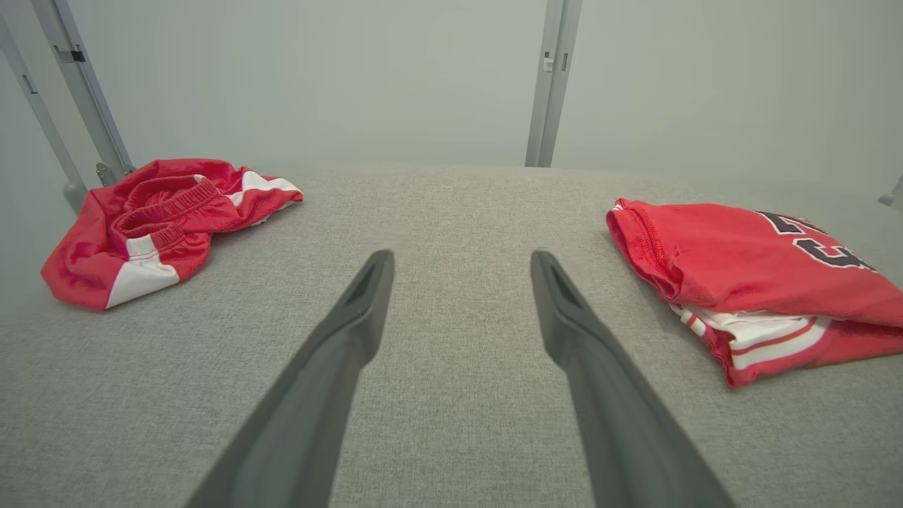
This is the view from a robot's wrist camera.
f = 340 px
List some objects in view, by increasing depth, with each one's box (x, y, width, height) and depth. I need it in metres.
red jersey: [607, 198, 296, 189], 0.234 m
red jersey: [42, 159, 261, 151], 0.292 m

